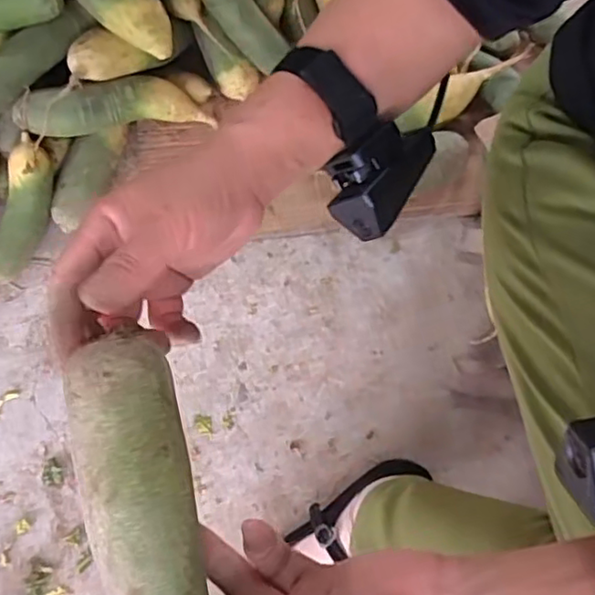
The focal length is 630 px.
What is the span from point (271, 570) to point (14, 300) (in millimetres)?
541

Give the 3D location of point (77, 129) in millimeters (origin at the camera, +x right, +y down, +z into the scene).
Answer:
(-251, -190, 678)

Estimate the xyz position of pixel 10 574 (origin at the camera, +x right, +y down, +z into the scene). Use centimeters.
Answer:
(-29.3, 27.8, 62.0)

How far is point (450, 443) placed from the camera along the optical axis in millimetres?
689

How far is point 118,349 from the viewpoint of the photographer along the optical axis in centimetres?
25.2

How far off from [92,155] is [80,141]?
0.020 meters

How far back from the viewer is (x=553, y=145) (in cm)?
39.1

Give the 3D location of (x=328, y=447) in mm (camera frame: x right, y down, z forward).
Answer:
(27, 157, 674)

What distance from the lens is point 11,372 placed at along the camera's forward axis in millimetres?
680

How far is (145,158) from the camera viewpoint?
770mm

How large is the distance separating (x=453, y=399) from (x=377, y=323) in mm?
113

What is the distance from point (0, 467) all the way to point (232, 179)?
50.6 centimetres

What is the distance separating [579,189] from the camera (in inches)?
14.39

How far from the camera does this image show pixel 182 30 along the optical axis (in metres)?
0.735

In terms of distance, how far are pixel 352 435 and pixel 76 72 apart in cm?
48.7

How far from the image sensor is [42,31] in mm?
643

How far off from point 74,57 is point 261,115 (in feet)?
1.391

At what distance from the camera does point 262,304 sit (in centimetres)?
70.9
